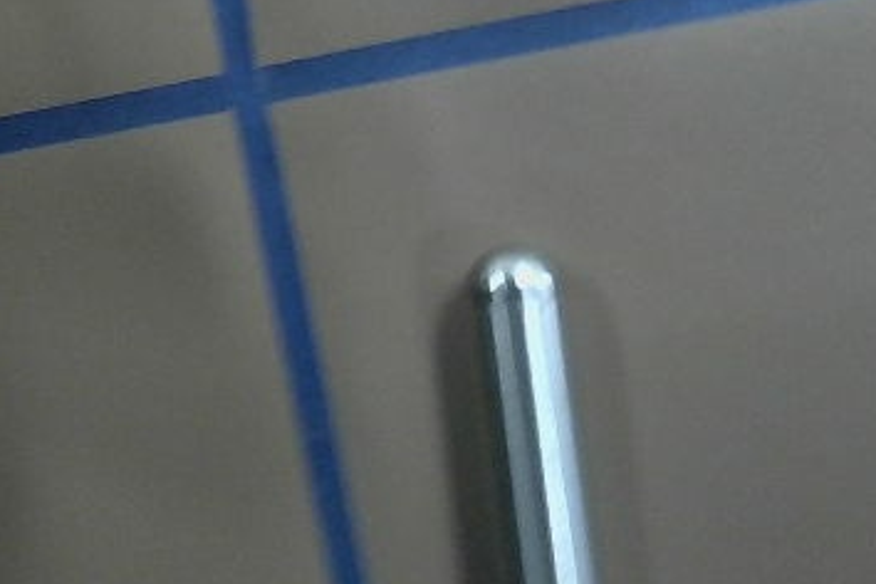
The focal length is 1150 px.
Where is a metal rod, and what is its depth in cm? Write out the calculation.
Position in the image: (515, 293)
Opposite edges: (516, 504), (582, 495)
Size in pixels = sqrt((582 - 516)^2 + (504 - 495)^2) = 67 px
Real size ≈ 1.6 cm
Depth = focal length * real size / size in pixels = 1150 * 1.6 / 67 = 27.5 cm
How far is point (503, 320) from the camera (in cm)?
28.9
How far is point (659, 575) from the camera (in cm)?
29.2
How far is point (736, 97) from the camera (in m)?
0.288
